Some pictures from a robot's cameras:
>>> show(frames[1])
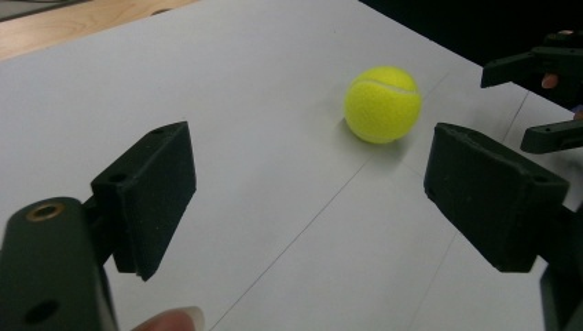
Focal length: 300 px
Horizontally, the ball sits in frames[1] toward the right.
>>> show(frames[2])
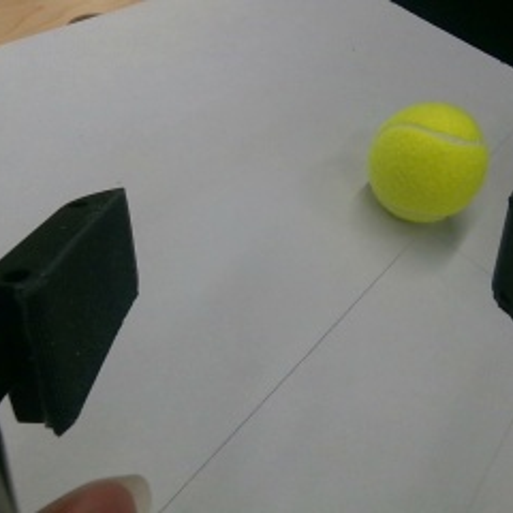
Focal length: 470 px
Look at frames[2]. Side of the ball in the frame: right.
